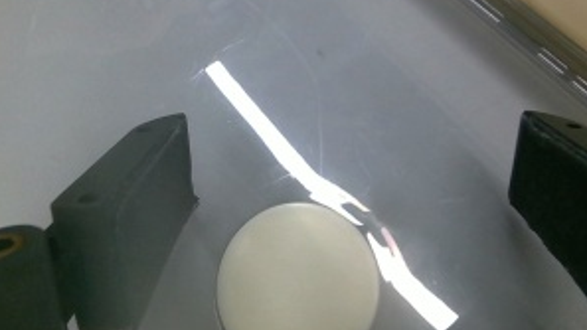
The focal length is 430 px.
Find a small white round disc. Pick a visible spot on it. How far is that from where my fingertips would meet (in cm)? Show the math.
Where the fingertips would meet: pixel (347, 145), depth ≈ 11.2 cm
Small white round disc: pixel (297, 273), depth ≈ 9.5 cm
Ahead = object depth - fingertip depth = 9.5 - 11.2 = -1.7 cm
Right of the fingertips ≈ -1.2 cm
Down from the fingertips ≈ 2.7 cm
Total distance = sqrt(ahead^2 + right^2 + down^2) = sqrt((-1.7)^2 + (-1.2)^2 + 2.7^2) = 3.4 cm
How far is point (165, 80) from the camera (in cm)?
12.6
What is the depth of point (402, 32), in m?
0.13
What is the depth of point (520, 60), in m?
0.13
